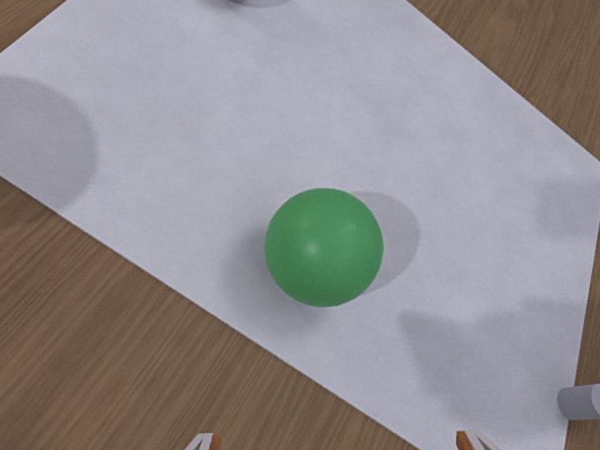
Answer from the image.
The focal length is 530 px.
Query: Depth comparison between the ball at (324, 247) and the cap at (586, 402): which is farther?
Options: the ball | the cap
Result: the cap
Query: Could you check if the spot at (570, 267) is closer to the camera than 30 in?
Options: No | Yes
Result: Yes
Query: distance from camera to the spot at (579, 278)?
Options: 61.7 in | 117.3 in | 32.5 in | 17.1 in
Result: 17.1 in
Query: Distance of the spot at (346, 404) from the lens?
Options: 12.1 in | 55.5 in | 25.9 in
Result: 12.1 in
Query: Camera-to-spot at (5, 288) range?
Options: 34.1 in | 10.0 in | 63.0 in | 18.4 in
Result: 10.0 in
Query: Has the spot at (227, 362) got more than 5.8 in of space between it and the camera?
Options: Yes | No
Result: Yes
